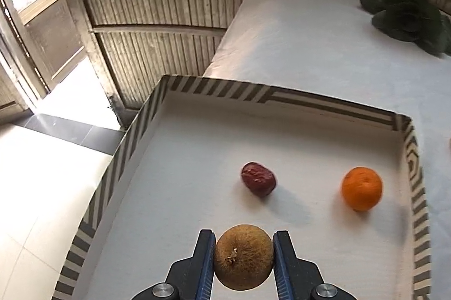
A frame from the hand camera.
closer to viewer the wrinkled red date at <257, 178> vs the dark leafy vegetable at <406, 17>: wrinkled red date
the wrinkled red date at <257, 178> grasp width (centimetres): 3
